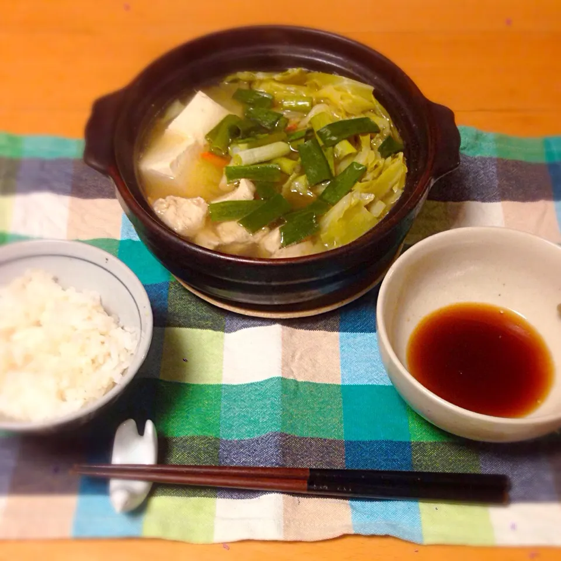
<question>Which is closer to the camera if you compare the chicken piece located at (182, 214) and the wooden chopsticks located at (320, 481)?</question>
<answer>The wooden chopsticks</answer>
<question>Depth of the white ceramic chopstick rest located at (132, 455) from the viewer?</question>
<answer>0.426 m</answer>
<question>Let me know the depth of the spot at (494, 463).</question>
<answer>0.433 m</answer>
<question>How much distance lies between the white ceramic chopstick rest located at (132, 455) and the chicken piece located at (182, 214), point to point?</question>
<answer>0.142 m</answer>
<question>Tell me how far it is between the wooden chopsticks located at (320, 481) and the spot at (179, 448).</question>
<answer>0.080 m</answer>
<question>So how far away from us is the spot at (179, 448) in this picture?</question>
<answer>0.436 m</answer>
